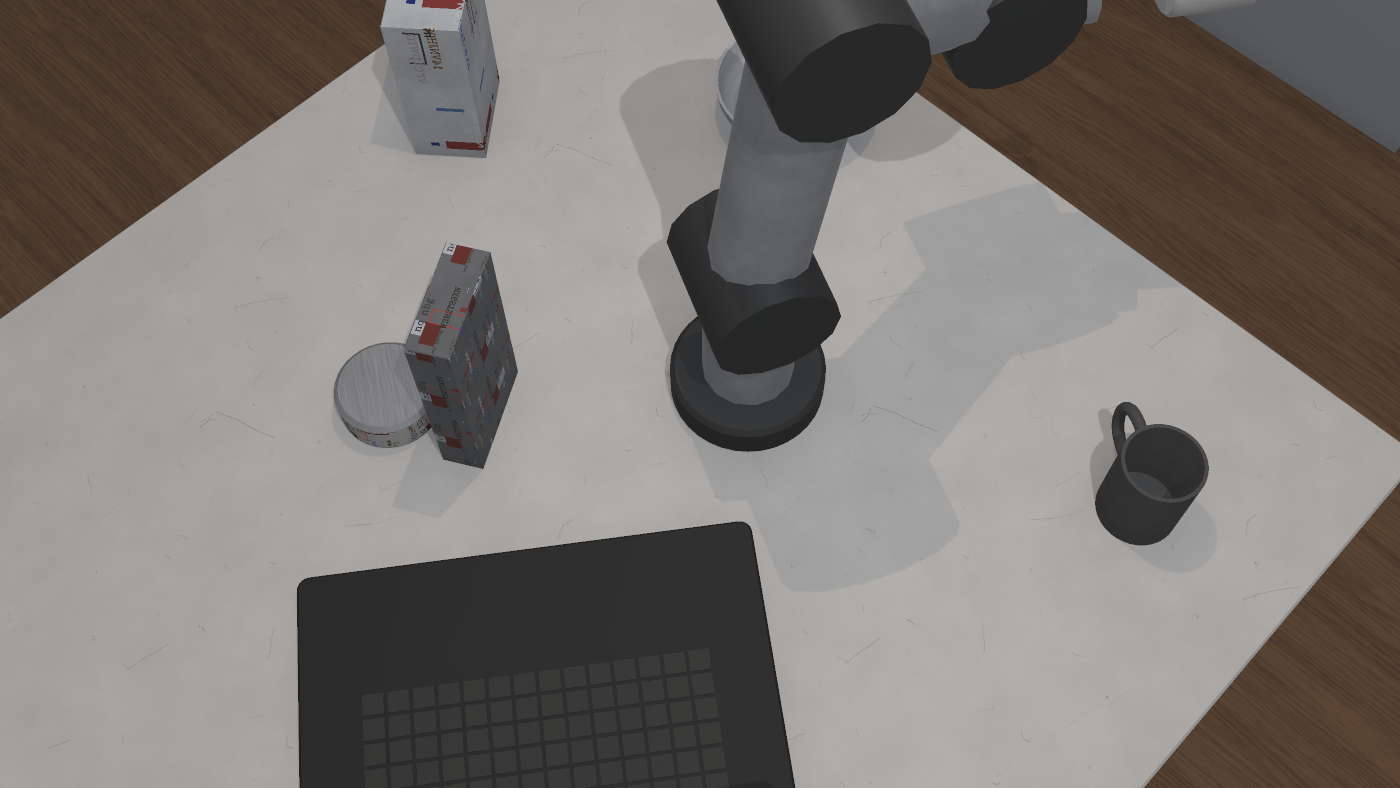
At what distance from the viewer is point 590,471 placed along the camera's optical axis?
1.22 metres

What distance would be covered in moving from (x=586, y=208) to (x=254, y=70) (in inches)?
58.36

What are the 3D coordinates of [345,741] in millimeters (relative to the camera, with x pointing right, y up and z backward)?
(-263, -258, -1099)

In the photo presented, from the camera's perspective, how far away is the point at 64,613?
1159mm

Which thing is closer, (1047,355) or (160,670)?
(160,670)

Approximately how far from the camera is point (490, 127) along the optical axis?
4.511ft

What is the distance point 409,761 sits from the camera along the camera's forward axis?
1092mm

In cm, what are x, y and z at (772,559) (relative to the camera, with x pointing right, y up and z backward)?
(5.8, -13.2, -117.9)

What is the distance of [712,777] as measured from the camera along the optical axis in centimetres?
108.5

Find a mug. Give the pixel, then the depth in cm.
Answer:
[1156,471], 119.7 cm

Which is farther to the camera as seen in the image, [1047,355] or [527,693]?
[1047,355]

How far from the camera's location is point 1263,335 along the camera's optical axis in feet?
7.67

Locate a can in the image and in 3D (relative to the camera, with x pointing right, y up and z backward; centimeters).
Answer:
(380,397), at (-26.0, -0.3, -120.8)

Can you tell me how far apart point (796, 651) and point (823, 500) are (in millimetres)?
129

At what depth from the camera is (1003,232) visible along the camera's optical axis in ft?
4.34

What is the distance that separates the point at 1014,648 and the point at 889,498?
154 millimetres

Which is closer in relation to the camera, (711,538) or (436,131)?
(711,538)

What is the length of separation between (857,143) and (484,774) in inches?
25.92

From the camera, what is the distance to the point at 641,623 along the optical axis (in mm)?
1141
